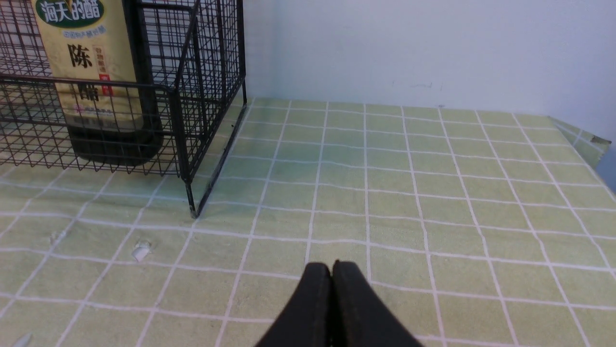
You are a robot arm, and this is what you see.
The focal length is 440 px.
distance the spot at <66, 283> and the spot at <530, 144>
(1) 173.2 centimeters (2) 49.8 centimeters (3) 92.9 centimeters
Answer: 2
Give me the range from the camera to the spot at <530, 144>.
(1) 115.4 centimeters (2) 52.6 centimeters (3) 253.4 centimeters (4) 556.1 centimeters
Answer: 2
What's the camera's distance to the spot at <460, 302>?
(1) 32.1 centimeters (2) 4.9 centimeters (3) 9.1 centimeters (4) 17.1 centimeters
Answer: 1
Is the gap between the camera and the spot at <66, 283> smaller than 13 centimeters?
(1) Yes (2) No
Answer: 2
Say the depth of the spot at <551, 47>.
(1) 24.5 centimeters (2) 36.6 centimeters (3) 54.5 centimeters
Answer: 3
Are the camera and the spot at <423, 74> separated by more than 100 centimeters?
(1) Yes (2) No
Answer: 2
